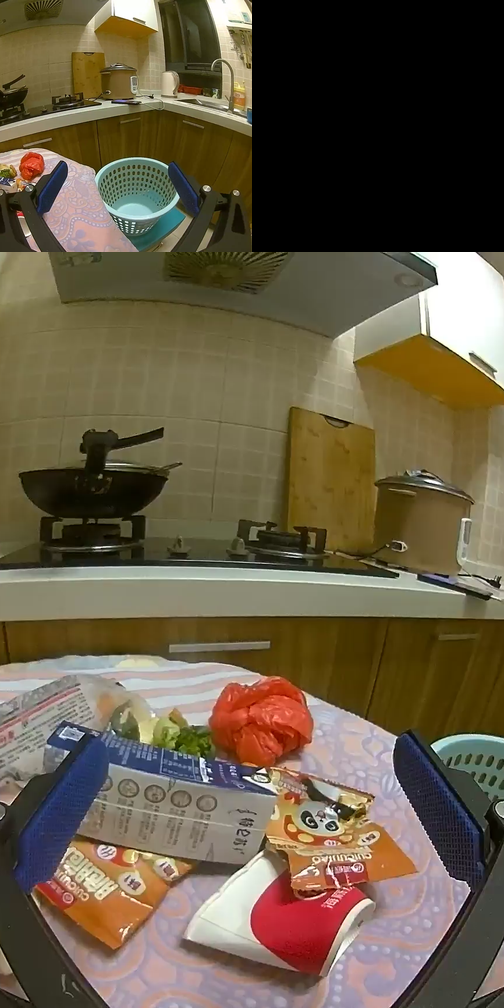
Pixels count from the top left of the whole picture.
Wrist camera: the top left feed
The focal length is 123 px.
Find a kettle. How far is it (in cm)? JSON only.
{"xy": [169, 84], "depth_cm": 94.6}
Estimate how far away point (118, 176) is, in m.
0.458
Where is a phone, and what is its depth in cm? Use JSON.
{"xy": [126, 102], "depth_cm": 64.4}
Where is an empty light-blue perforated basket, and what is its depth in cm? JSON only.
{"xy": [135, 190], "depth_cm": 49.8}
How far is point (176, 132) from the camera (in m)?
0.726
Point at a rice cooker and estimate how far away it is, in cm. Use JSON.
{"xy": [119, 81], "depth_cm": 76.4}
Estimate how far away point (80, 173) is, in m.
0.314
